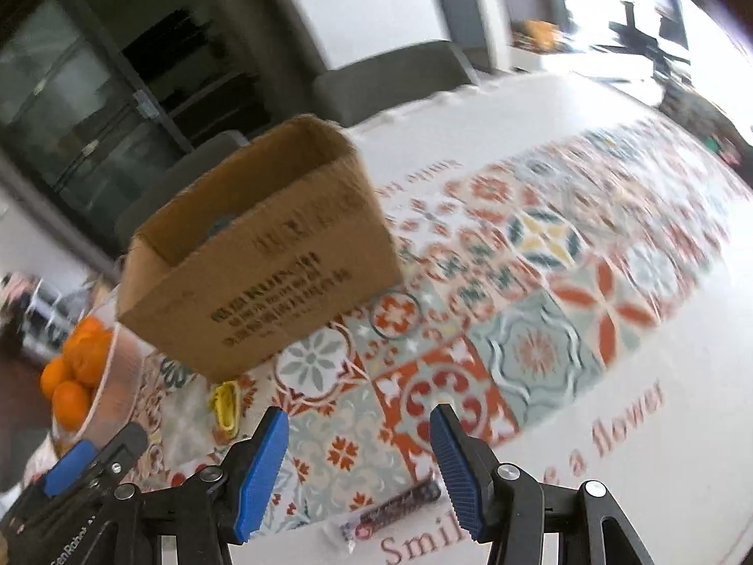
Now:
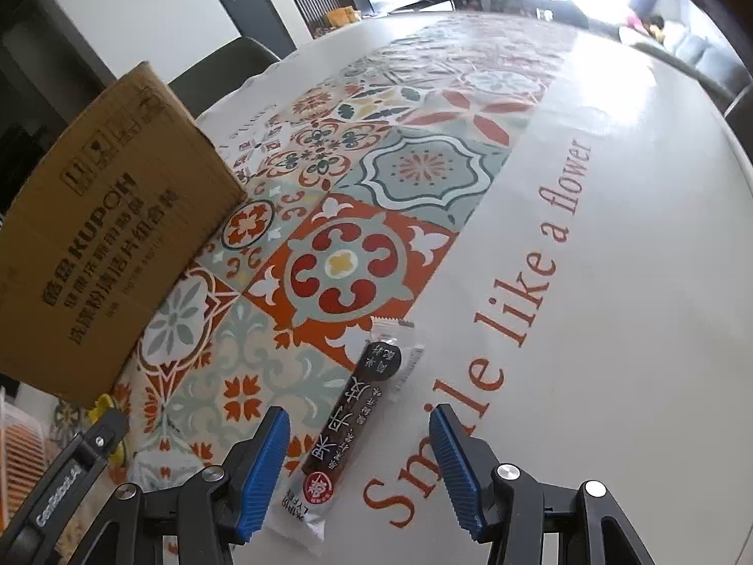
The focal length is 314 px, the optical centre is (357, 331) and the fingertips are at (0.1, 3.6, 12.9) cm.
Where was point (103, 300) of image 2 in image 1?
[260, 327]
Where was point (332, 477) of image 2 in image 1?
[374, 529]
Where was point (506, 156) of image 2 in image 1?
[598, 381]
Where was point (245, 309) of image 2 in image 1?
[369, 395]
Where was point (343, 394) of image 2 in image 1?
[403, 494]
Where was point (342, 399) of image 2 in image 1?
[401, 496]
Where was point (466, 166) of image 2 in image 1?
[565, 372]
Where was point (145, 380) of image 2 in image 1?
[273, 391]
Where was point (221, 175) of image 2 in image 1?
[389, 266]
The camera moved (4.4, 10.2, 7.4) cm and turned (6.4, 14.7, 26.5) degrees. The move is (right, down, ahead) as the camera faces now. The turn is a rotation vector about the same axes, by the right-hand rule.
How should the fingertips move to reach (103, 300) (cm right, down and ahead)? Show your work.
Match in image 1: (260, 327)
Lens distortion: too large to triangulate
Depth by eye ≈ 16.9 cm
Right of the camera ≈ -18.1 cm
Down from the camera ≈ -2.2 cm
From the fingertips = (right, down, depth) − fingertips = (-18.1, -2.2, 16.9) − (0.1, 3.6, 12.9) = (-18.2, -5.8, 4.0) cm
Between the fingers? no
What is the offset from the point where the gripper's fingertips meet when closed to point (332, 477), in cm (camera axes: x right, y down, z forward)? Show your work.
Match in image 1: (374, 529)
Lens distortion: too large to triangulate
Depth by eye ≈ 11.2 cm
Right of the camera ≈ -1.0 cm
Down from the camera ≈ 5.7 cm
From the fingertips = (right, down, depth) − fingertips = (-1.0, 5.7, 11.2) − (0.1, 3.6, 12.9) = (-1.1, 2.1, -1.7) cm
Between the fingers? maybe
